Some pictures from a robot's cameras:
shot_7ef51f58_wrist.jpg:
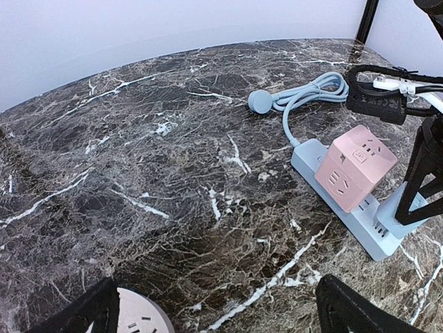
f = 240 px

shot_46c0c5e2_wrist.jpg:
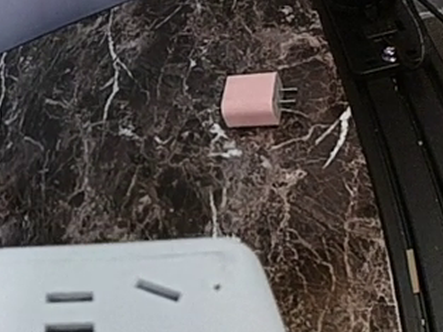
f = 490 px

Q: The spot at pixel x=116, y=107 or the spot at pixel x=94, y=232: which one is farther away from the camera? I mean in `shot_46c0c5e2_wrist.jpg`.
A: the spot at pixel x=116, y=107
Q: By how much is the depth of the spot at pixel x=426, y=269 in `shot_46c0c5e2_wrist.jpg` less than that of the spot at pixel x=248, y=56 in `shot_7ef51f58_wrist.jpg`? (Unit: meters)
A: 0.201 metres
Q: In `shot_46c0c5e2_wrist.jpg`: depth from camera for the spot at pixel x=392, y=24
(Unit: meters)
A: 0.393 metres
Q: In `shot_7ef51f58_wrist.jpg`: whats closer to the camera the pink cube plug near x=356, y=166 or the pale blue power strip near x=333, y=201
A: the pink cube plug
